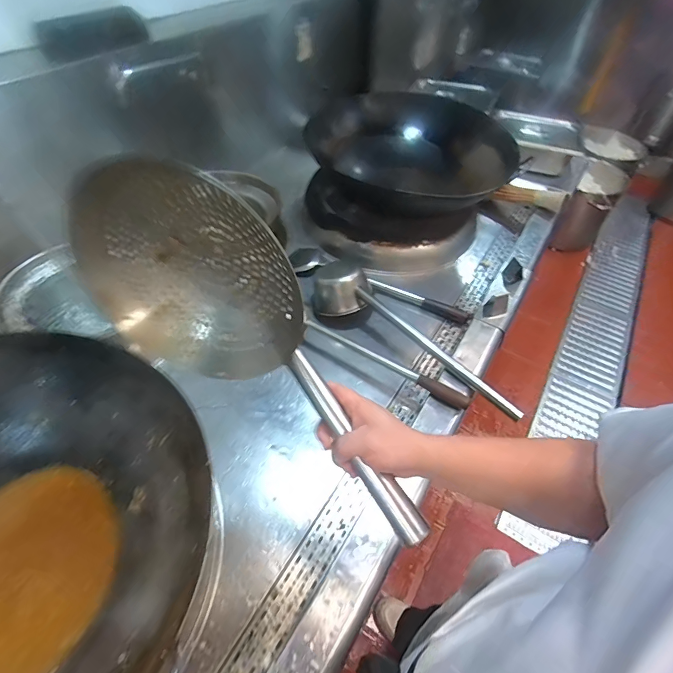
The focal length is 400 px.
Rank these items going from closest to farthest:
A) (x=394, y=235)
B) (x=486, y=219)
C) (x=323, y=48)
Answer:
(x=394, y=235)
(x=486, y=219)
(x=323, y=48)

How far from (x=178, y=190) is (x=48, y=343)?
1.236ft

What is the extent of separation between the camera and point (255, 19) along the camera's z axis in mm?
1367

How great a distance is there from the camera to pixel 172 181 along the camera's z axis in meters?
0.411

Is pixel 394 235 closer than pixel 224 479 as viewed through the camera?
No

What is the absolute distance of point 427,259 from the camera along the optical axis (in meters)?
1.108

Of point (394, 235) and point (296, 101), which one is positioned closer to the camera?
point (394, 235)

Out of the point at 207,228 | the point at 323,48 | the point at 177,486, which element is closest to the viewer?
the point at 207,228

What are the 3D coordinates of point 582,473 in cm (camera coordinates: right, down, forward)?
(22.2, 12.4, 36.4)

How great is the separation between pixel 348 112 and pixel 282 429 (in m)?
0.912

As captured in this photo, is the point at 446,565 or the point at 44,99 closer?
the point at 446,565

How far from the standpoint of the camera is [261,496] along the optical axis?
2.372ft

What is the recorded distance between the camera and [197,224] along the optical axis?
18.14 inches

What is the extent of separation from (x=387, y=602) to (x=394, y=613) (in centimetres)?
3.1

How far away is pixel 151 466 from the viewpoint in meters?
0.589

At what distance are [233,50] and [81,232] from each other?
136.7 cm

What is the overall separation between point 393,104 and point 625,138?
5.534ft

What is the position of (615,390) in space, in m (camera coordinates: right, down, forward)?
(1.179, 0.229, 1.702)

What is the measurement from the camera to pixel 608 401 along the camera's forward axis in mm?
1662

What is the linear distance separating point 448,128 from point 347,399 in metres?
1.045

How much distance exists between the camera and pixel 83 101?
1.712 metres

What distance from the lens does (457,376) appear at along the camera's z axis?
0.818 meters

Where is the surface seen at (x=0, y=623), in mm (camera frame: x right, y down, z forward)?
(-414, 354, 496)
